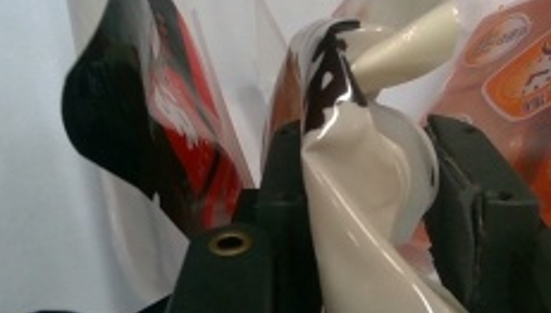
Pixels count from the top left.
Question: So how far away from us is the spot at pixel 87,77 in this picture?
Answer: Around 7.8cm

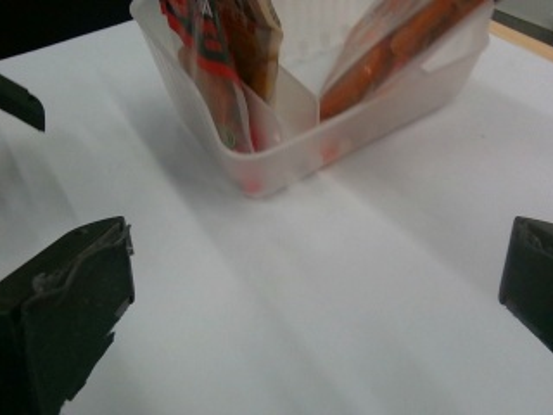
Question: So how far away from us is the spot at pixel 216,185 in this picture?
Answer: Around 26.9cm

